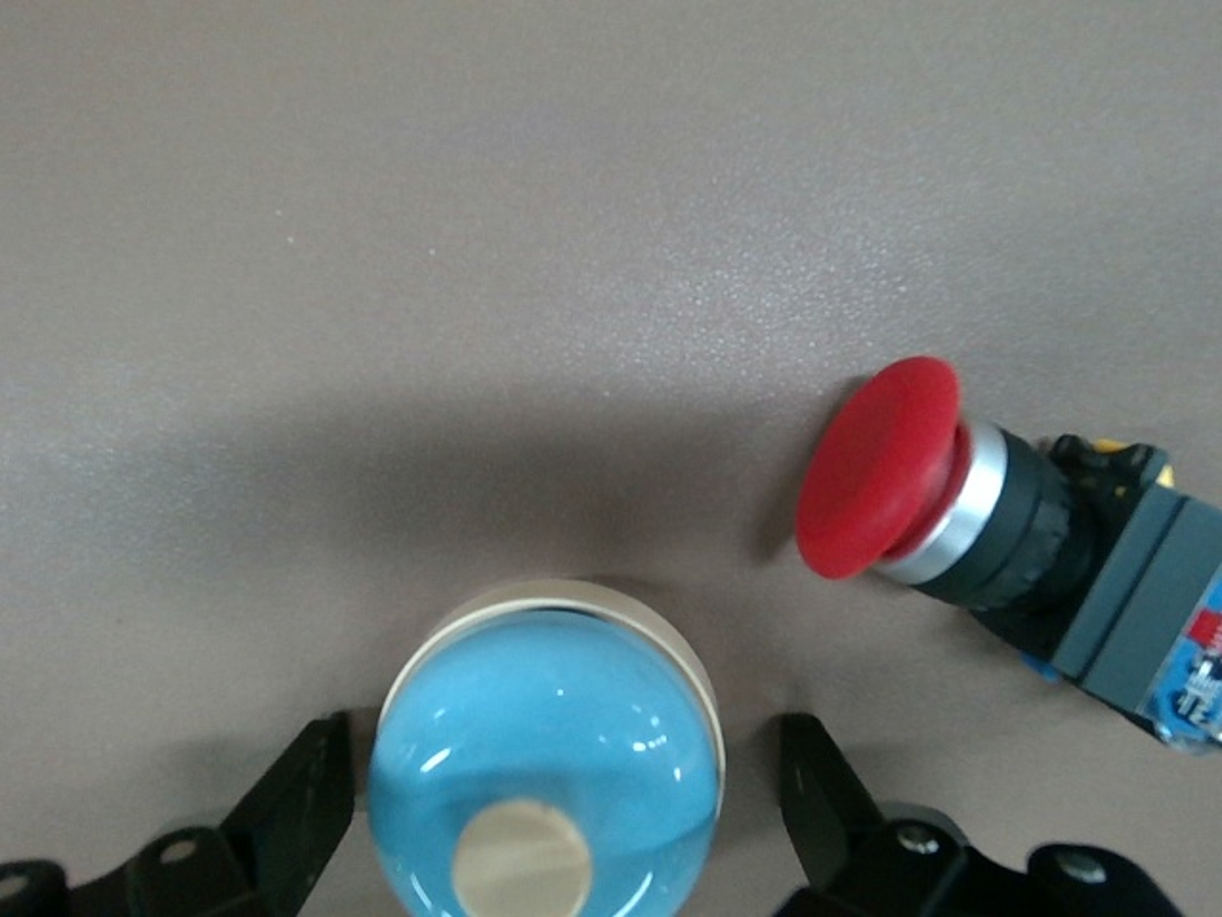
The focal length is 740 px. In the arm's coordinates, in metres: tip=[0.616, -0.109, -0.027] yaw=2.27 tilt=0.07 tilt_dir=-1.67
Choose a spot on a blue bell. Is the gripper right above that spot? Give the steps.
Blue bell: at (550, 755)
Going straight down, the gripper lands at: (566, 730)
Error right in the picture ≈ 0.004 m
Error up in the picture ≈ 0.020 m (measured parallel to the ground, though from here the point appears below the landing spot)
Picture right, in the arm's axes = (cos(yaw), sin(yaw)) = (cos(2.27), sin(2.27)) = (-0.644, 0.765)
Picture up, in the arm's axes = (-sin(yaw), cos(yaw)) = (-0.765, -0.644)
Move = error right × picture right + error up × picture up = 0.004 × (-0.644, 0.765) + 0.020 × (-0.765, -0.644) = (-0.018, -0.010) m
New position = tip + move = (0.616, -0.109) + (-0.018, -0.010) = (0.598, -0.119) m
Distance to move = √((-0.018)² + (-0.010)²) = 0.021 m
Lined up (within 0.02 m)? 0.021 ≥ 0.02, so no
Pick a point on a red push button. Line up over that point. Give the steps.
Red push button: at (993, 537)
Going straight down, the gripper lands at: (566, 730)
Error right in the picture ≈ 0.068 m
Error up in the picture ≈ 0.051 m
Picture right, in the arm's axes = (cos(yaw), sin(yaw)) = (cos(2.27), sin(2.27)) = (-0.644, 0.765)
Picture up, in the arm's axes = (-sin(yaw), cos(yaw)) = (-0.765, -0.644)
Move = error right × picture right + error up × picture up = 0.068 × (-0.644, 0.765) + 0.051 × (-0.765, -0.644) = (-0.083, 0.019) m
New position = tip + move = (0.616, -0.109) + (-0.083, 0.019) = (0.533, -0.090) m
Distance to move = √((-0.083)² + 0.019²) = 0.085 m
Lined up before the move (within 0.02 m)? 0.085 ≥ 0.02, so no
